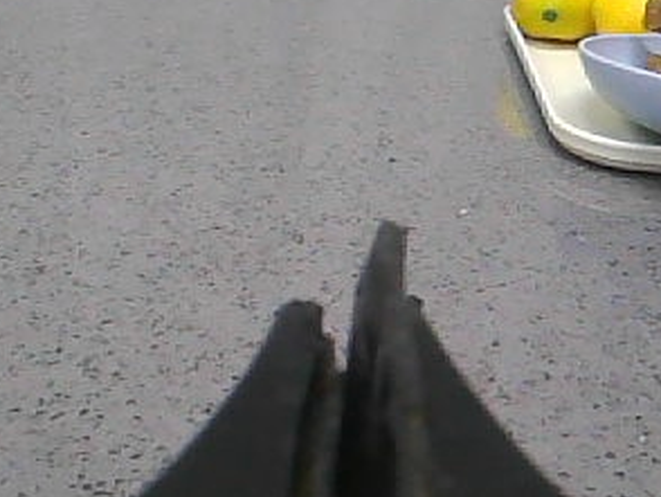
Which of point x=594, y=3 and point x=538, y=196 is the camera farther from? point x=594, y=3
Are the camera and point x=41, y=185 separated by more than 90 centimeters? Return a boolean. false
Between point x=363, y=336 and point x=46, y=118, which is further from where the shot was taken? point x=46, y=118
